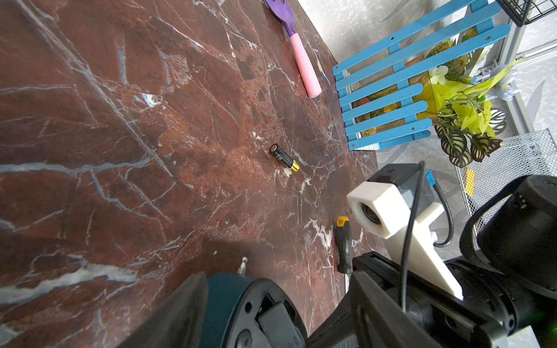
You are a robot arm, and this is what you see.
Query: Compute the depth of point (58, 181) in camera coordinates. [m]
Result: Approx. 0.104 m
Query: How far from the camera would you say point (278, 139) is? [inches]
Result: Approx. 10.6 in
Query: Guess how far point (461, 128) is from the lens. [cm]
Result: Approx. 42.1 cm
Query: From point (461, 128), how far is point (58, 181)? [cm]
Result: Approx. 61.3 cm
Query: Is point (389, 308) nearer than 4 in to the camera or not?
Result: Yes
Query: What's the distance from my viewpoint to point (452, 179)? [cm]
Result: Approx. 63.6 cm
